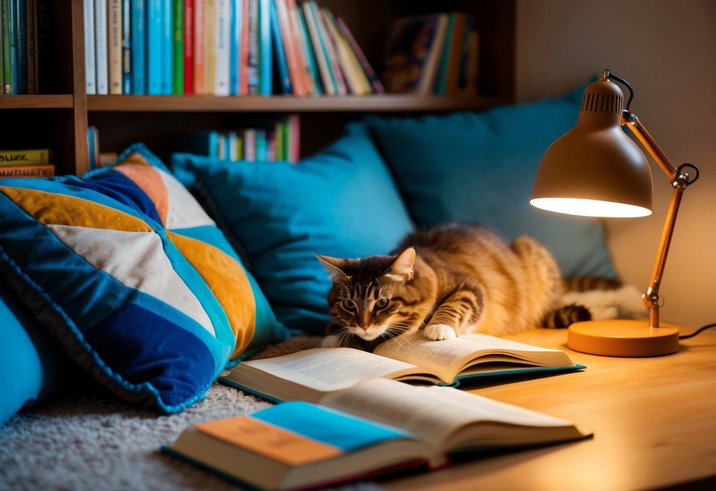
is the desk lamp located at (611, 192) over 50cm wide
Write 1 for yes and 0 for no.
0
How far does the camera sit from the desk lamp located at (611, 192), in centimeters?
about 131.5cm
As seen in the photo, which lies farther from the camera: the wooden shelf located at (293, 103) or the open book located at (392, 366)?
the wooden shelf
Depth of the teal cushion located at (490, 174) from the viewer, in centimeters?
about 171.8cm
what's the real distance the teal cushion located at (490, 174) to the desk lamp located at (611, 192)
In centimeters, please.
about 41.5cm
